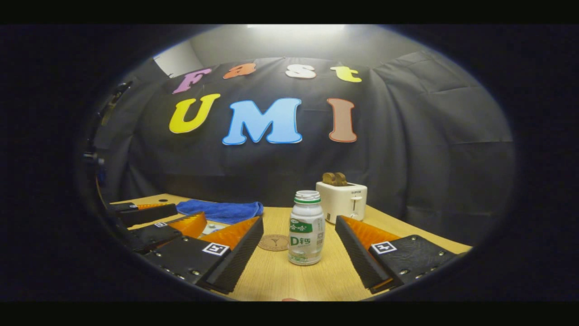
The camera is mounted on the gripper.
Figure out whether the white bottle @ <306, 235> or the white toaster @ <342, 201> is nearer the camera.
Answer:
the white bottle
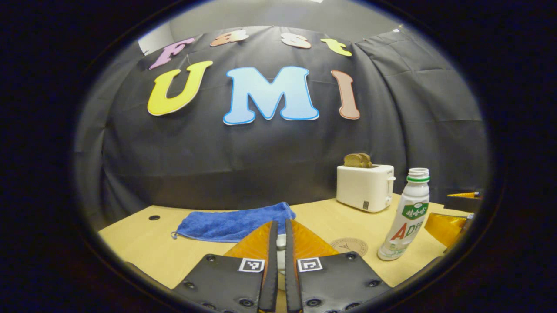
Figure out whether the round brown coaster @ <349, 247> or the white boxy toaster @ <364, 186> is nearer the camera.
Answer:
the round brown coaster
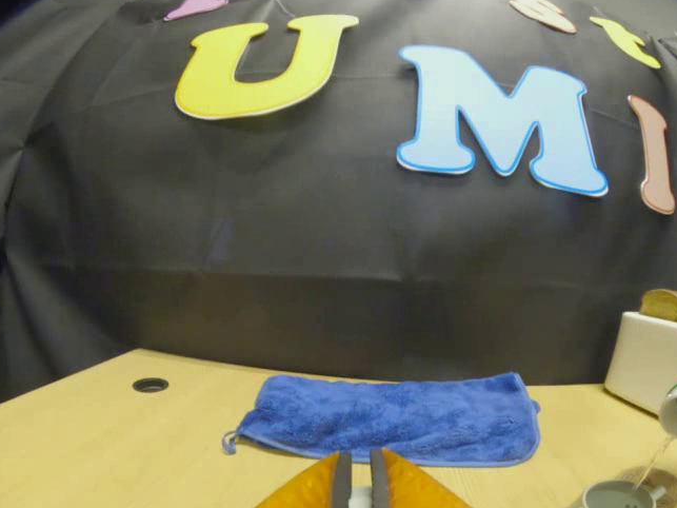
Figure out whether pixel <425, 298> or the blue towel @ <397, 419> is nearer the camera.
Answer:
the blue towel @ <397, 419>
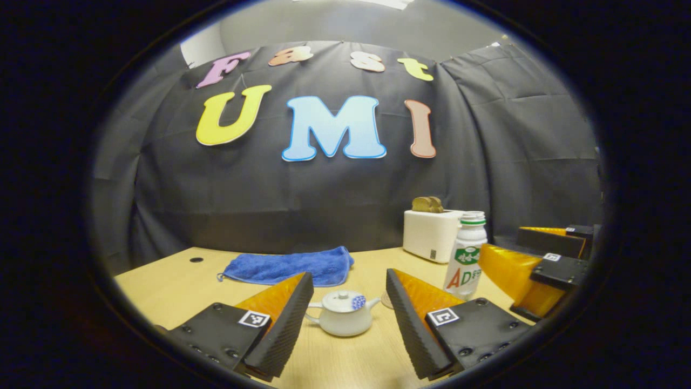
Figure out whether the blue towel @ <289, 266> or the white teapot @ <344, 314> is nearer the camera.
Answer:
the white teapot
